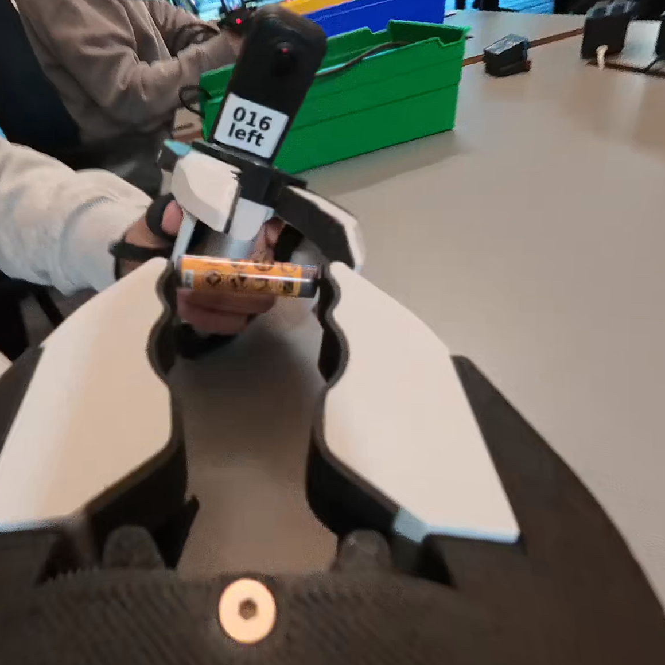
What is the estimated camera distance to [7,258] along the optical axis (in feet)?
1.105

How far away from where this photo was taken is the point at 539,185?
0.398m

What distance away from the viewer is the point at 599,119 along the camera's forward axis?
0.480m

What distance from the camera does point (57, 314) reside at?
84.0cm

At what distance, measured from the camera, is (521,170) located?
0.422 metres

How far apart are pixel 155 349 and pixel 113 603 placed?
0.050 meters

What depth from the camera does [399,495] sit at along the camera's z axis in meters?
0.072

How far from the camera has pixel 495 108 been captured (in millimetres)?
549

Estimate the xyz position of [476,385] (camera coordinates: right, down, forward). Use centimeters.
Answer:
(2.5, 0.9, 9.4)

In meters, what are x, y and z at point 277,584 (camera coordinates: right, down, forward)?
(-0.007, 0.028, 0.056)

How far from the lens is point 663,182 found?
0.374 metres

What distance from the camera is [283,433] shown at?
0.779 feet

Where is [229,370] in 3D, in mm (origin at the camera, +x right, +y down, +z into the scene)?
(-65, 22, 275)

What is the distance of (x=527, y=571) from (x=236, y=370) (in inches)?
8.81
